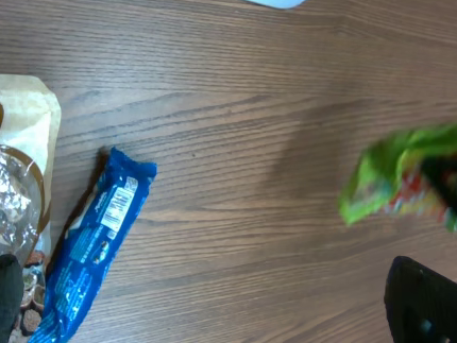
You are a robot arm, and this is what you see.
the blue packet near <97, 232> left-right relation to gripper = Left.
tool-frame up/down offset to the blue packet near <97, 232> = Down 11.6 cm.
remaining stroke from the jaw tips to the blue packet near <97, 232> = 16.2 cm.
